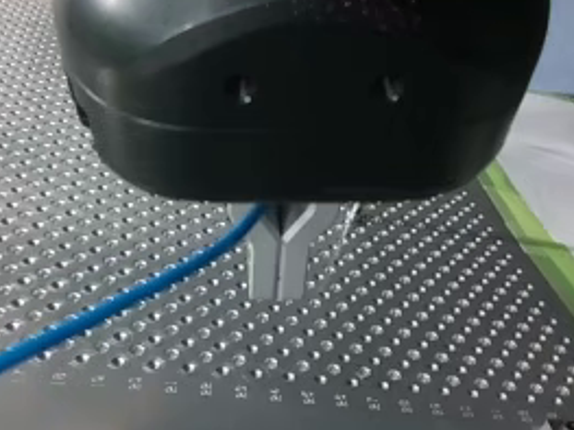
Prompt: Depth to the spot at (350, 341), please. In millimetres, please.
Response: 429 mm

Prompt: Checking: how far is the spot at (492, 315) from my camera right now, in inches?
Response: 19.6 in

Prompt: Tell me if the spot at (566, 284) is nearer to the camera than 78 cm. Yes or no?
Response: yes

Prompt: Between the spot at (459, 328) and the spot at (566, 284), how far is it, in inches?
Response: 5.6 in

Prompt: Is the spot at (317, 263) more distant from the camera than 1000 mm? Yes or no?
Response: no

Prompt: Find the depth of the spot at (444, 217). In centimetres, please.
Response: 60.9 cm

